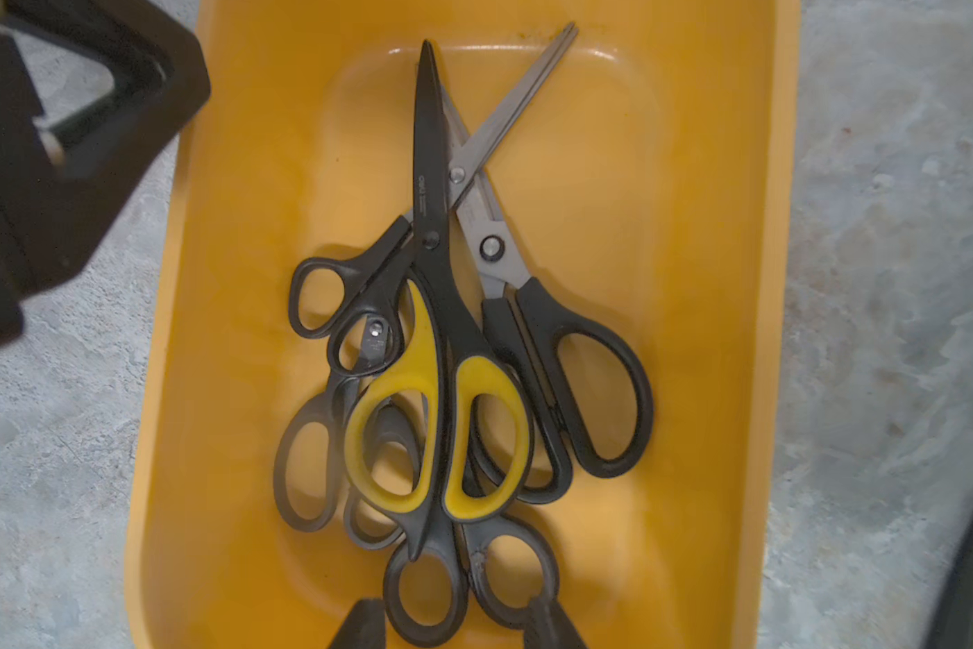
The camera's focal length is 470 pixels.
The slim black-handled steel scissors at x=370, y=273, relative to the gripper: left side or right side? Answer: left
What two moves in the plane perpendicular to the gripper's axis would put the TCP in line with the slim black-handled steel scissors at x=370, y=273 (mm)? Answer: left 34, up 32
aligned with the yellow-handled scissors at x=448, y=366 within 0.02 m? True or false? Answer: true
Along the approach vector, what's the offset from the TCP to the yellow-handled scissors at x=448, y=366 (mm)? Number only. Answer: 85
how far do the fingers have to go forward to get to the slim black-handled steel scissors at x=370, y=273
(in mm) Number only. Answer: 112
